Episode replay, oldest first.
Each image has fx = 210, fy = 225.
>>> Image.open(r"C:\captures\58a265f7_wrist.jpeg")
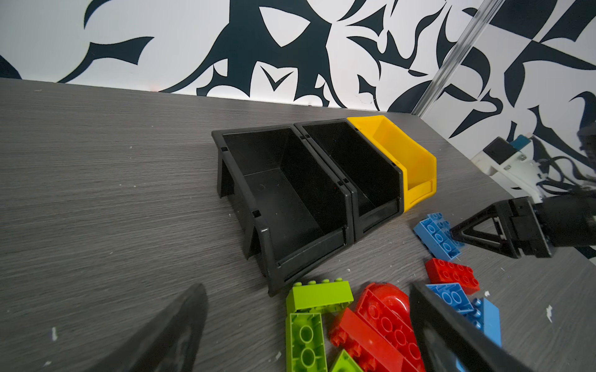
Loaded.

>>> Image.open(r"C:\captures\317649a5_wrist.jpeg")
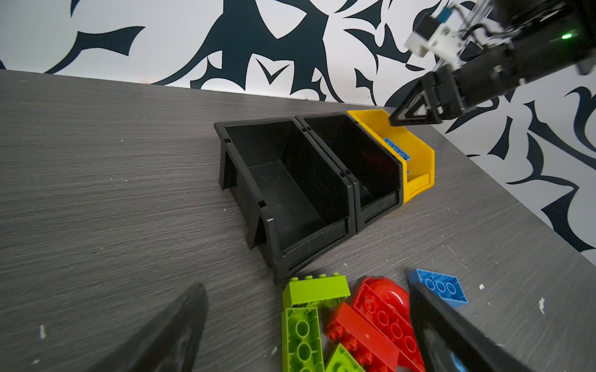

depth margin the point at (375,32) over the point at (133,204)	32.9 cm
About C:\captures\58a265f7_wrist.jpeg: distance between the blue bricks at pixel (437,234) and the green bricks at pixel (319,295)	23.6 cm
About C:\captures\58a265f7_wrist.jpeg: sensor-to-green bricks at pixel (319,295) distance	21.0 cm
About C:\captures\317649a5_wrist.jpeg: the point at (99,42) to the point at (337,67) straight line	50.7 cm
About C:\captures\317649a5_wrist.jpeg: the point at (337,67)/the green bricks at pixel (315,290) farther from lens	the point at (337,67)
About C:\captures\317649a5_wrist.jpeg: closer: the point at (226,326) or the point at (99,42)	the point at (226,326)
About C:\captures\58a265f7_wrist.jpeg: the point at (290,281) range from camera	20.9 cm
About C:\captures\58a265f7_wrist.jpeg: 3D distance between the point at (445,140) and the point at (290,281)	72.3 cm
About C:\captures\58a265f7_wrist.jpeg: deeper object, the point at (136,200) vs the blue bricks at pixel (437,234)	the blue bricks at pixel (437,234)
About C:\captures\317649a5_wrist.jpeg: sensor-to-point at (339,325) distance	19.5 cm
